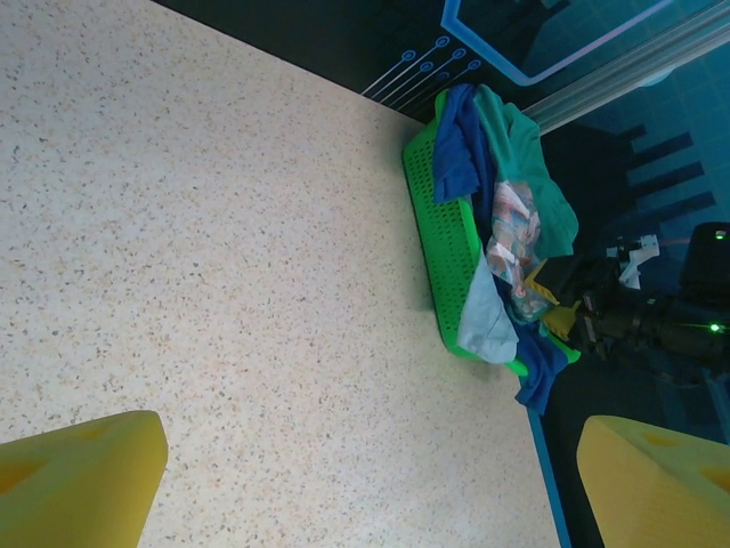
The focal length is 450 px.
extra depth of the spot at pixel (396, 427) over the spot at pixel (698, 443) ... 393 mm
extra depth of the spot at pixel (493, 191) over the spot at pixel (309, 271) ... 68 mm
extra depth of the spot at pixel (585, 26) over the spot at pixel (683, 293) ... 130 mm
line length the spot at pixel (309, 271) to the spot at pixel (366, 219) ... 121 mm
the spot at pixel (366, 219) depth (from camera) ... 532 mm
